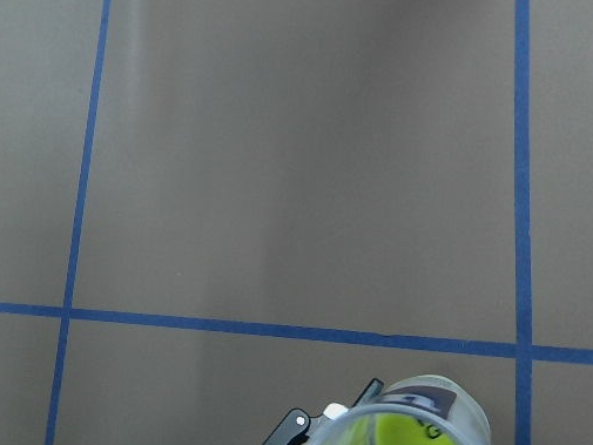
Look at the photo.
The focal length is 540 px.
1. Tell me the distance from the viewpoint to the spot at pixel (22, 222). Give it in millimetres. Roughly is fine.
~550 mm
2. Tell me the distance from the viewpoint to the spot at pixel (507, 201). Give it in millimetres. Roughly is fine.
~405 mm
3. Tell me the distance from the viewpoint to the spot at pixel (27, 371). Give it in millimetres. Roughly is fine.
~512 mm
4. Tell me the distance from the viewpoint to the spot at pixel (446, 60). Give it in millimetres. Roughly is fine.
~441 mm
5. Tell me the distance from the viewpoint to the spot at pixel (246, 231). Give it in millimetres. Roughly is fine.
~467 mm
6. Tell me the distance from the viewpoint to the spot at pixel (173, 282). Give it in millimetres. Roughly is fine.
~480 mm
